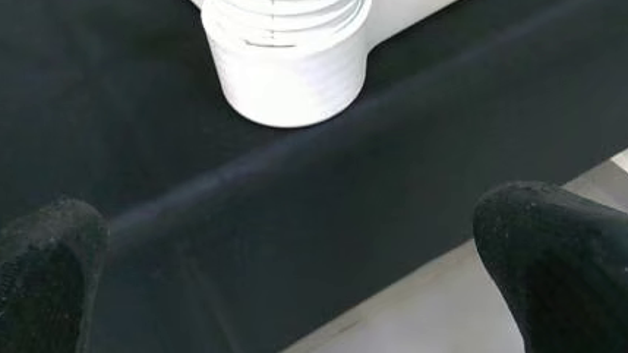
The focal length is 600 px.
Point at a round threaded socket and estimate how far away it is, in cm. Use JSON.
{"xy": [293, 53], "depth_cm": 20.8}
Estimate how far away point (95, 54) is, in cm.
28.7
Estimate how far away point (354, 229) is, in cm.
27.1
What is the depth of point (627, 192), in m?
0.942
